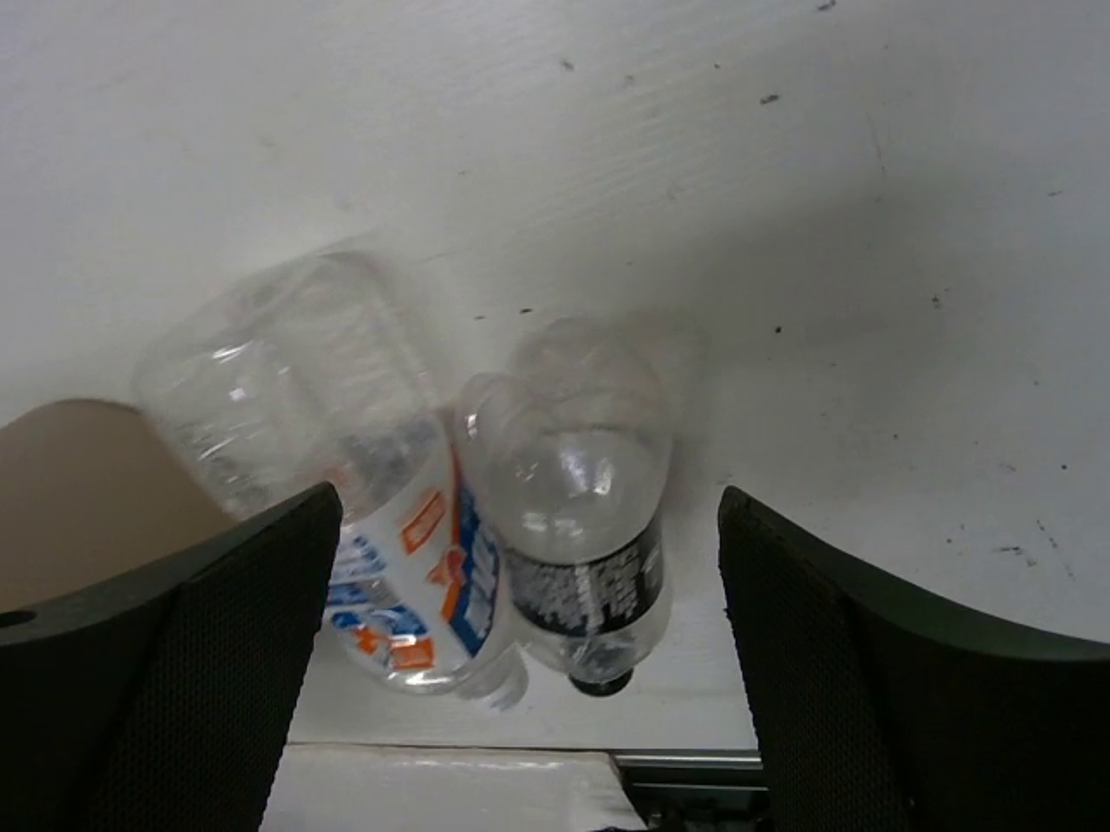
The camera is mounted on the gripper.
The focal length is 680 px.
How long is the bottle @ 561,437, as best you can tell? Use a full sentence.
A ruler laid along the bottle @ 561,437 would read about 0.12 metres.
Find the true width of the bottle @ 561,437. Use a full sentence.
Edge to edge, the bottle @ 561,437 spans 0.05 metres.
